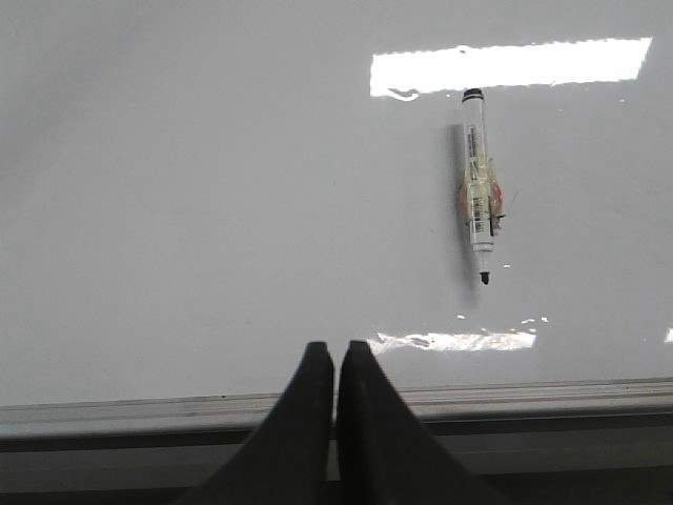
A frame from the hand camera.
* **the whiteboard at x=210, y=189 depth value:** 36.9 cm
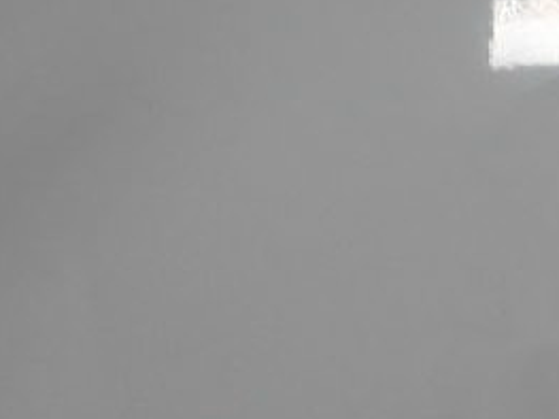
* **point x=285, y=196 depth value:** 46.3 cm
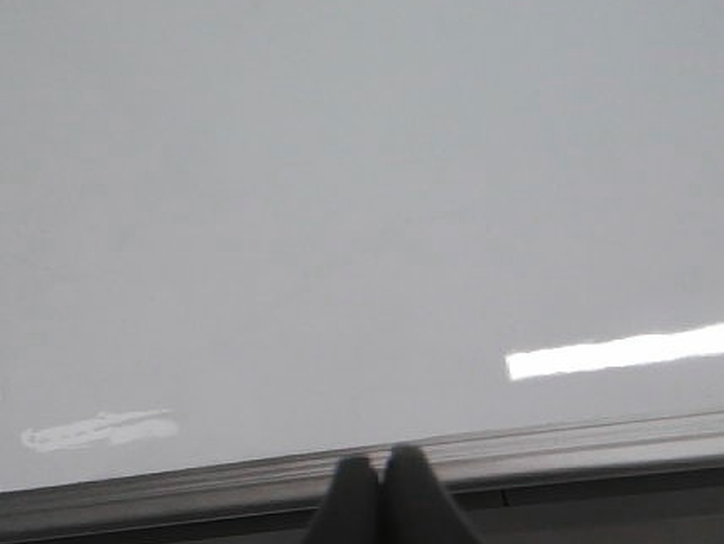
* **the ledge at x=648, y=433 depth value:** 29.6 cm
